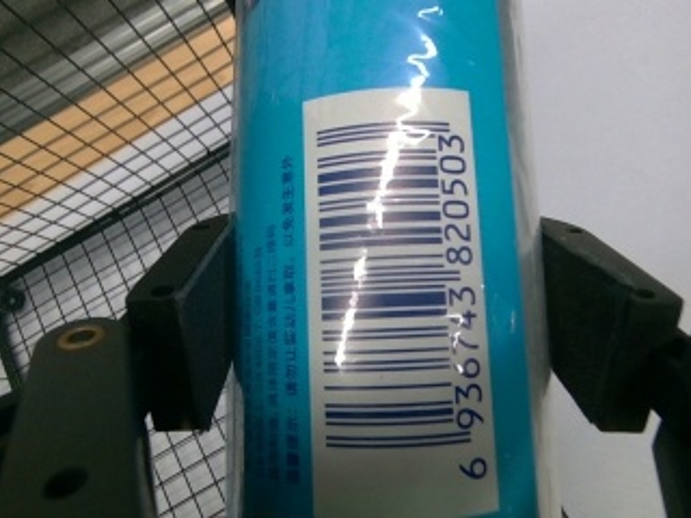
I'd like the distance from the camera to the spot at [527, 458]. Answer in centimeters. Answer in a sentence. I'd say 6 centimetres.
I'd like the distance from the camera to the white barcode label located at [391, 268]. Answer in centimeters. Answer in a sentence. I'd say 6 centimetres.
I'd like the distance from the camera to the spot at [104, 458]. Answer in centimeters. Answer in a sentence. I'd say 5 centimetres.
